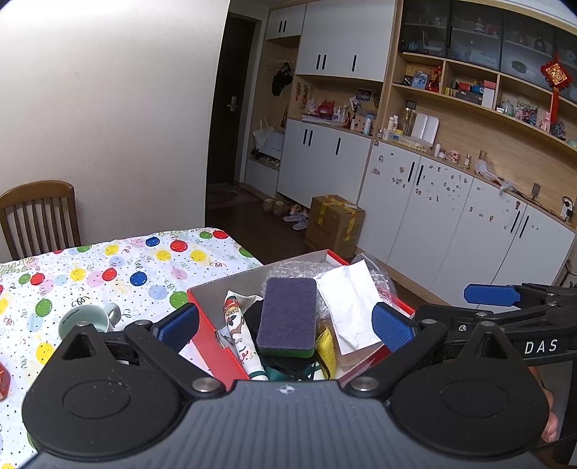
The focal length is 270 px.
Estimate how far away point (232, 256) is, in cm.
61.8
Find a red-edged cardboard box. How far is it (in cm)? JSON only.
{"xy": [223, 363], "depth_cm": 28.6}
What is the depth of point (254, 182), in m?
3.071
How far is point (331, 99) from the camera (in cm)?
236.7
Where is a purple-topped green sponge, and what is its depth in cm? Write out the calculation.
Position in the image: (287, 329)
Edges: (261, 316), (315, 318)
Apparent size = √((315 - 261)² + (318 - 316)²) = 54 px
Actual size ≈ 6.5 cm
Distance from the camera = focal length × actual size / apparent size = 270 × 6.5 / 54 = 32.5 cm
